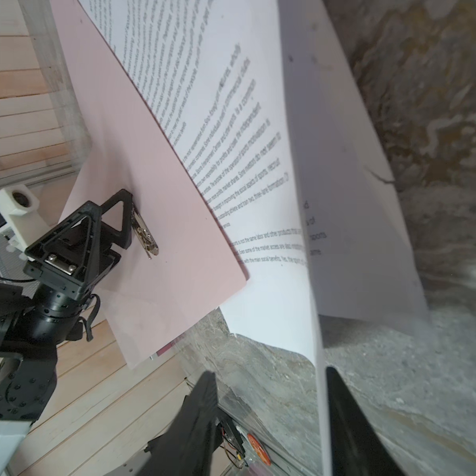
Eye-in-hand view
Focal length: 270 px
left or right of the gripper, the silver clip located at (139, 225)? Left.
How far off is the silver clip located at (139, 225) from whoever took this picture? About 365 millimeters.
